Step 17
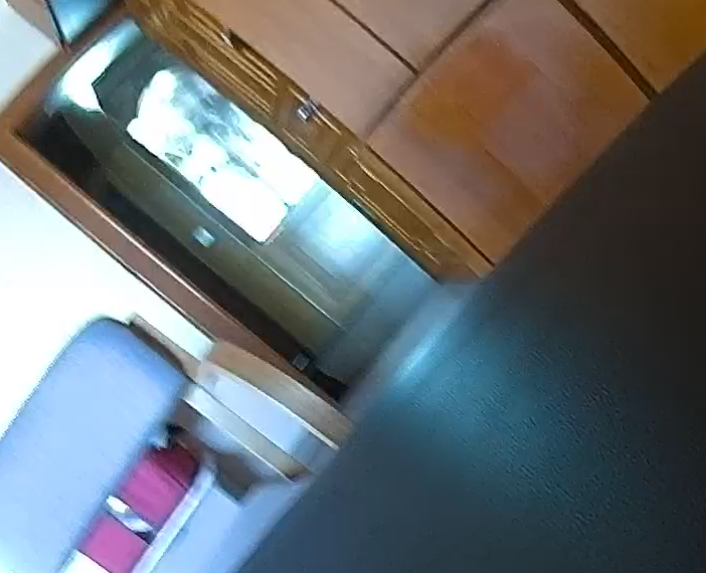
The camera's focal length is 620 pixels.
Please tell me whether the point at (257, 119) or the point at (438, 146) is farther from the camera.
The point at (257, 119) is further.
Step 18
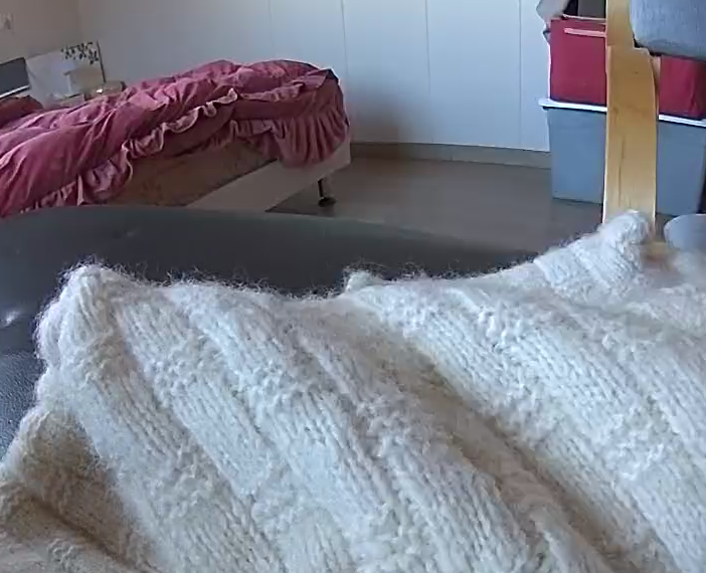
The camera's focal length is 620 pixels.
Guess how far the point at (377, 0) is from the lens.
The camera is 2432 mm from the point at (377, 0).
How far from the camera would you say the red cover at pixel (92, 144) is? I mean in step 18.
Roughly 1226 mm from the viewpoint.
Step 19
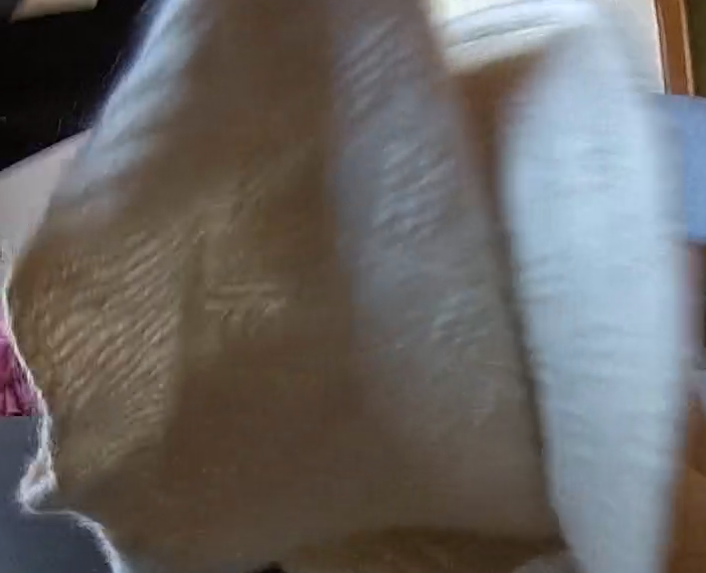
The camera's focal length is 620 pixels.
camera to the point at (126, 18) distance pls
I'd estimate 111 mm.
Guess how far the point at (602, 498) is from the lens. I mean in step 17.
Its depth is about 173 mm.
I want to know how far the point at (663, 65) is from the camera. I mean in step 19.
2088 mm from the camera.
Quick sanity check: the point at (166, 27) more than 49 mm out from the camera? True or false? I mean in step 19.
True
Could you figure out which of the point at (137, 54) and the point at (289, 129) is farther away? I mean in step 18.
The point at (137, 54) is the more distant one.
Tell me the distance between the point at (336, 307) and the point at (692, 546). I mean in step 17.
Roughly 3620 mm.
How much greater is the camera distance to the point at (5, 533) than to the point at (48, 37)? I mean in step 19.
It's 285 mm deeper.
